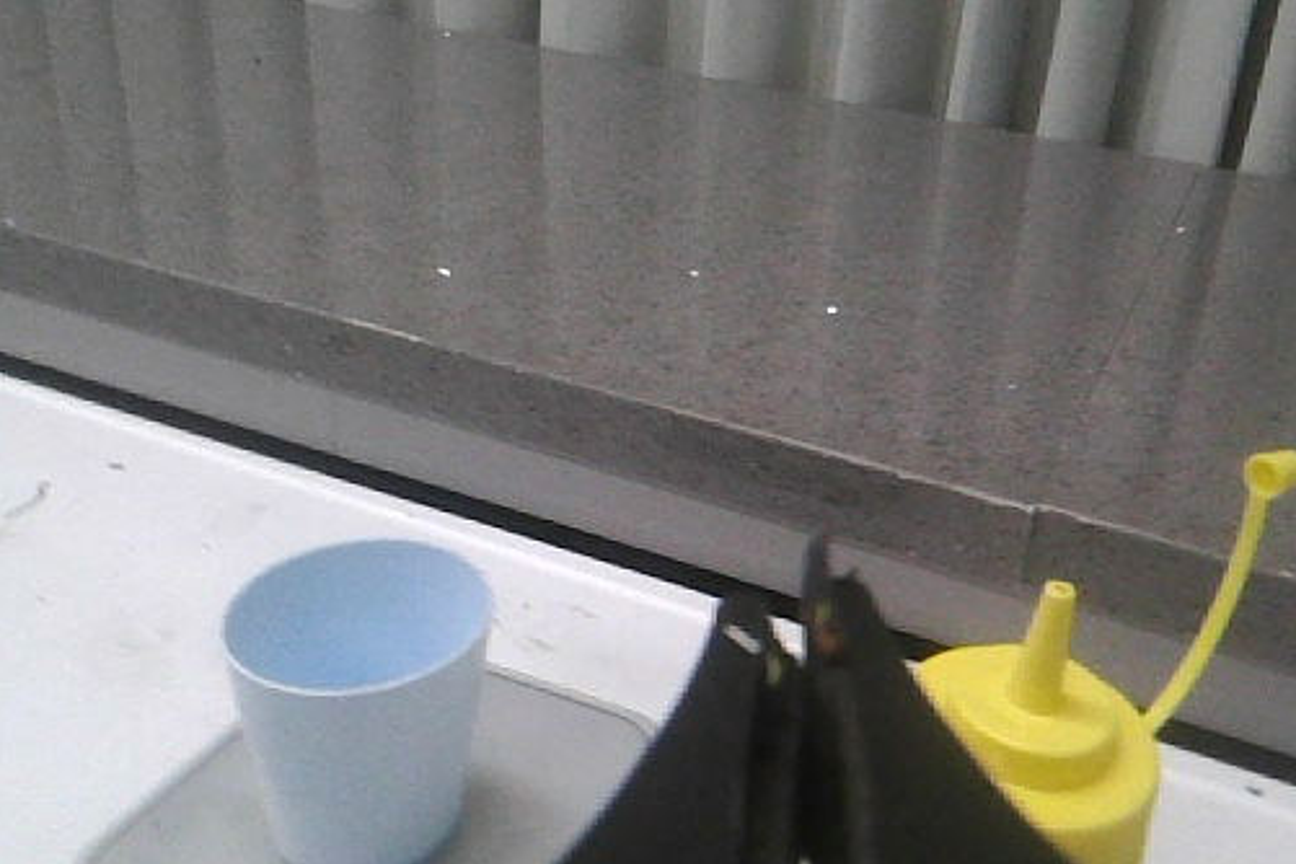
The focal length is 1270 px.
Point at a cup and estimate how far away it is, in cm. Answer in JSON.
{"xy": [358, 704], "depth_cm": 34.0}
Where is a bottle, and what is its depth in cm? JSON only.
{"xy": [1054, 743], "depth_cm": 27.5}
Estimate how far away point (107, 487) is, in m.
0.640
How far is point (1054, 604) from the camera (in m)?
0.274
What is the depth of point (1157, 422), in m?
0.601
